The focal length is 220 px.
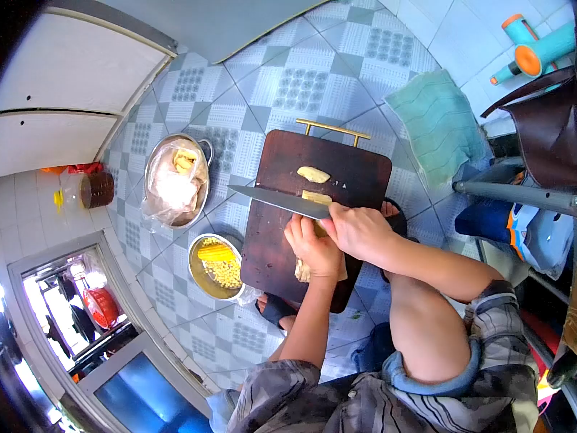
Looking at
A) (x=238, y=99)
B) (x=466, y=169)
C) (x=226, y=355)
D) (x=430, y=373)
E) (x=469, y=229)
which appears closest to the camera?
(x=430, y=373)

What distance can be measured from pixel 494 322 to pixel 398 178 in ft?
1.44

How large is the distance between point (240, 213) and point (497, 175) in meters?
0.72

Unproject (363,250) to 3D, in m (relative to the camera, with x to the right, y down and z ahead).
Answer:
(0.114, 0.053, 0.326)

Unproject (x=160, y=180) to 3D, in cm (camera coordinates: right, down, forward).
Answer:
(-41.1, -11.6, 61.8)

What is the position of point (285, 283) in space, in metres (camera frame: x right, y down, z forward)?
(-0.009, 0.150, 0.483)

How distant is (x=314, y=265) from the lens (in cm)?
39.9

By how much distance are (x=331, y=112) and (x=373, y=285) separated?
1.649 feet

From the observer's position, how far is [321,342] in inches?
13.90

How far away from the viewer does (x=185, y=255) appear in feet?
2.51

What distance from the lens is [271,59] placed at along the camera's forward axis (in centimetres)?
55.6

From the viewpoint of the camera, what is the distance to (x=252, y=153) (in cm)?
62.5

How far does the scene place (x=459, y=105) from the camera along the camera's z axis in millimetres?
433

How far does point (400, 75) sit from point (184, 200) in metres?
0.73

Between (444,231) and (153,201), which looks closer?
(444,231)

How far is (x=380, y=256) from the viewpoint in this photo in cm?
31.2

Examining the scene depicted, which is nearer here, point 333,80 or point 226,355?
point 333,80

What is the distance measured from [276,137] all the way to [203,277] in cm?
56.5

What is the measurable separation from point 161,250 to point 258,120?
0.63 m

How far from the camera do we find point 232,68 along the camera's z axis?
587mm

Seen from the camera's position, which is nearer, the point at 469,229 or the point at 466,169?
the point at 469,229

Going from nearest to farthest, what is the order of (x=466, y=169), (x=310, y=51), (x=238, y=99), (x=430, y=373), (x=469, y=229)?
(x=430, y=373)
(x=469, y=229)
(x=466, y=169)
(x=310, y=51)
(x=238, y=99)

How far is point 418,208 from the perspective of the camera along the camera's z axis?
520mm
